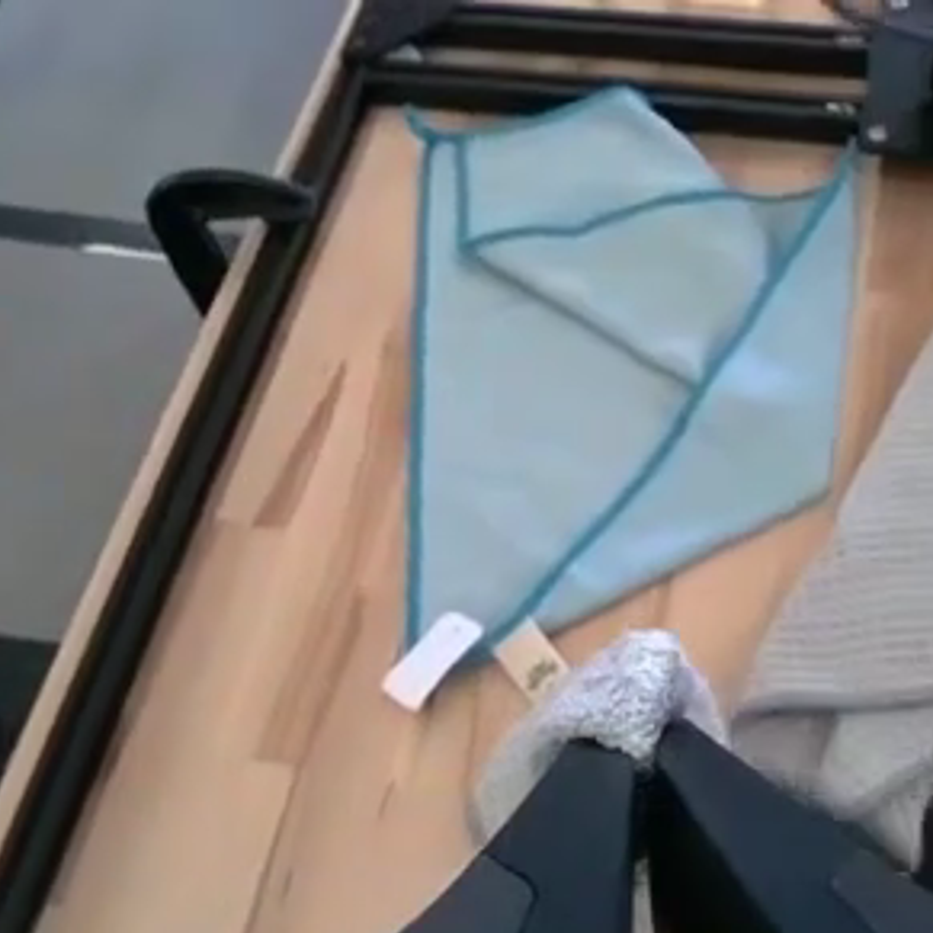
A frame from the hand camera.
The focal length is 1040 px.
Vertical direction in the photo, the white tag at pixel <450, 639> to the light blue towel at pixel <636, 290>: up.
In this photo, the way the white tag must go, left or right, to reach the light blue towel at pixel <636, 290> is right.
